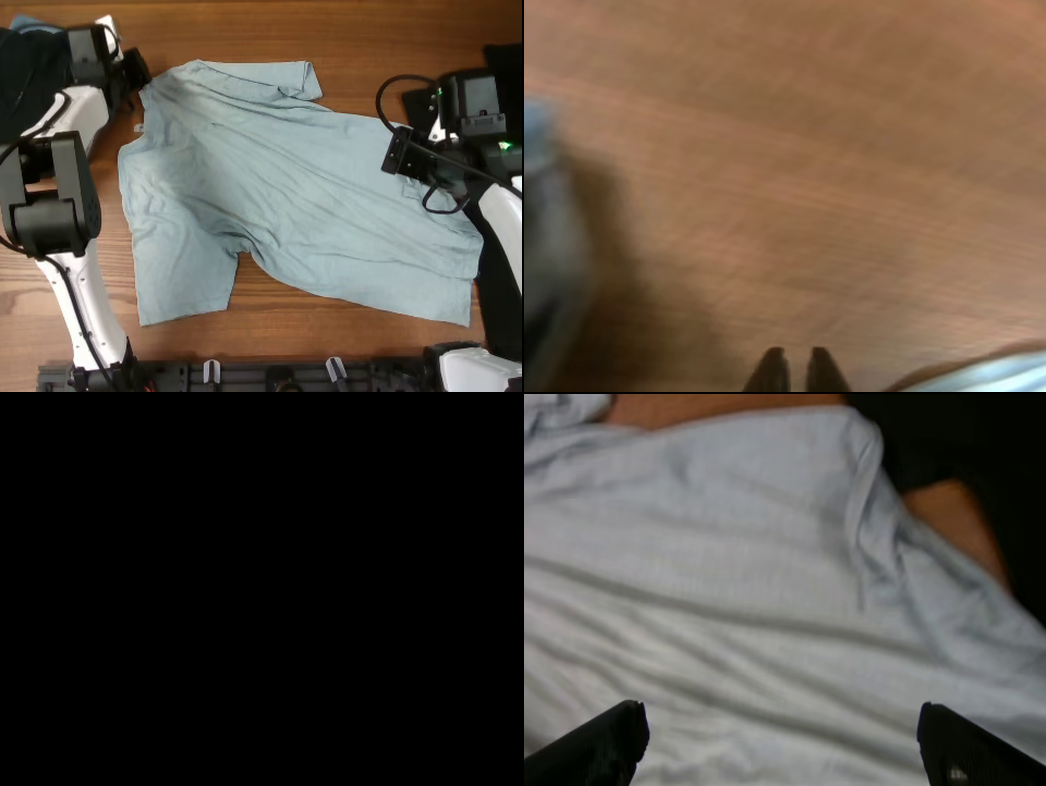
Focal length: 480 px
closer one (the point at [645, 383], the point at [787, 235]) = point at [645, 383]
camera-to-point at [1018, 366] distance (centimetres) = 16
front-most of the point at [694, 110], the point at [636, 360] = point at [636, 360]
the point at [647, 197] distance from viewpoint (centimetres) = 13
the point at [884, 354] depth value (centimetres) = 15
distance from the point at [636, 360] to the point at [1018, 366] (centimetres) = 13
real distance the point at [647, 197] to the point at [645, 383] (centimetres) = 5
